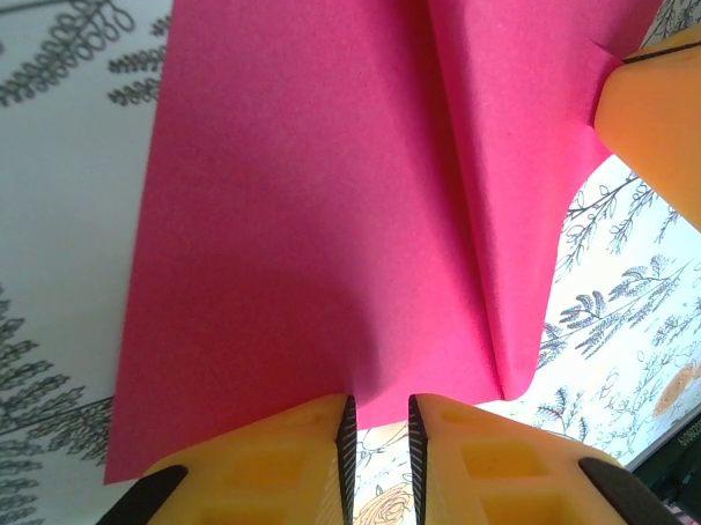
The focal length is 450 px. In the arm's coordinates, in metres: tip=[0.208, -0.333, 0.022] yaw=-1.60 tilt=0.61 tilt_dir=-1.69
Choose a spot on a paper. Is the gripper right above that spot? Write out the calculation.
Paper: at (348, 200)
Going straight down, the gripper lands at: (367, 395)
Gap right in the image ≈ -0.001 m
Gap up in the image ≈ 0.046 m
Image right, in the arm's axes = (cos(yaw), sin(yaw)) = (cos(-1.60), sin(-1.60)) = (-0.029, -1.000)
Image up, in the arm's axes = (-sin(yaw), cos(yaw)) = (1.000, -0.029)
Move = gap right × image right + gap up × image up = -0.001 × (-0.029, -1.000) + 0.046 × (1.000, -0.029) = (0.046, 0.000) m
Target = tip + move = (0.208, -0.333) + (0.046, 0.000) = (0.254, -0.333) m
Distance to move = √(0.046² + 0.000²) = 0.046 m
Lined up (within 0.02 m)? 0.046 ≥ 0.02, so no
